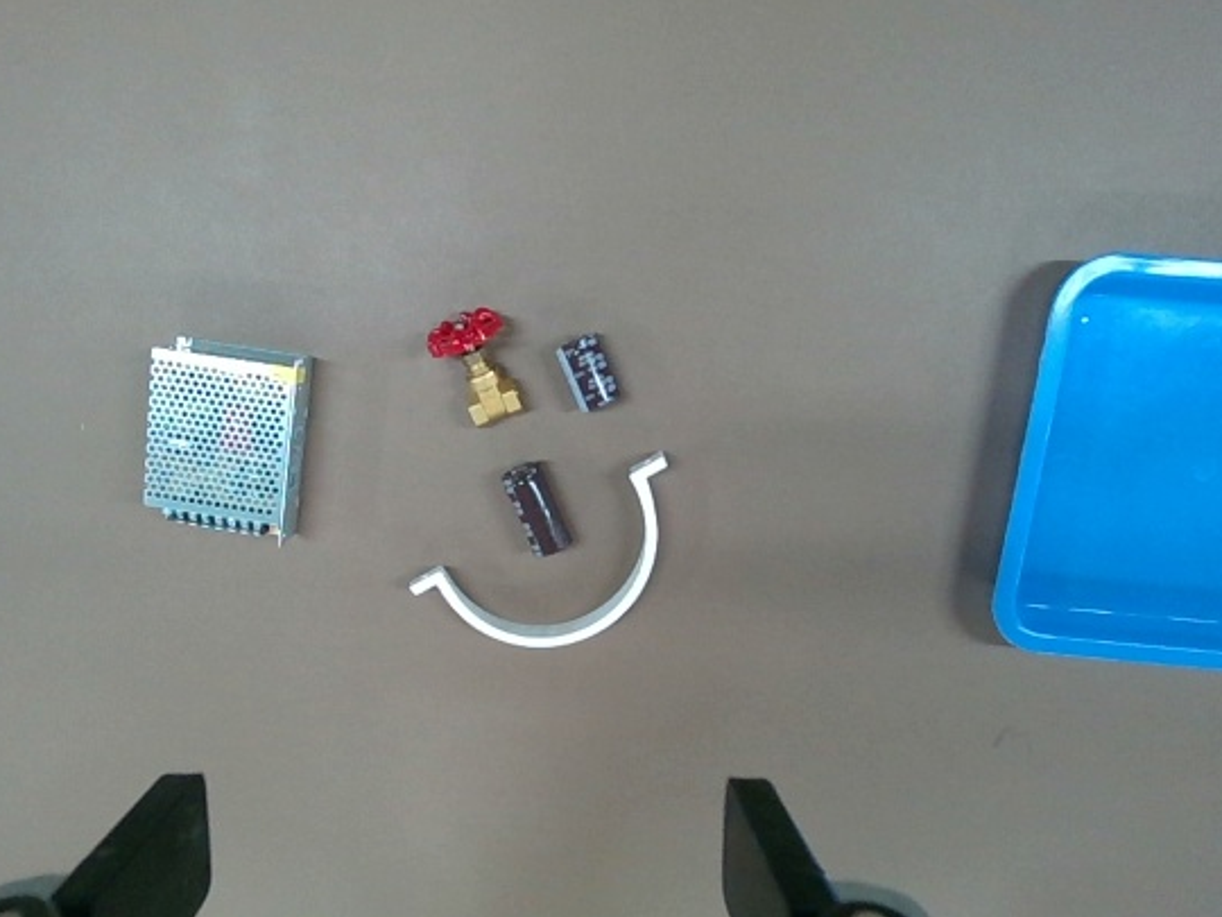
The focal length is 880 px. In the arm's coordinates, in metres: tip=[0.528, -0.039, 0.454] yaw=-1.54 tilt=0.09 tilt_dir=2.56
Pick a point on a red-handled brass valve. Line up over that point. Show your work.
Red-handled brass valve: pixel (476, 365)
Going straight down, the gripper lands at: (541, 479)
Offset right in the image ≈ -0.041 m
Offset up in the image ≈ 0.077 m
Image right, in the arm's axes = (cos(yaw), sin(yaw)) = (cos(-1.54), sin(-1.54)) = (0.031, -1.000)
Image up, in the arm's axes = (-sin(yaw), cos(yaw)) = (1.000, 0.031)
Move = offset right × image right + offset up × image up = -0.041 × (0.031, -1.000) + 0.077 × (1.000, 0.031) = (0.076, 0.043) m
Target = tip + move = (0.528, -0.039) + (0.076, 0.043) = (0.604, 0.004) m
Length of the move = √(0.076² + 0.043²) = 0.087 m
Already lined up (within 0.02 m)? 0.087 ≥ 0.02, so no
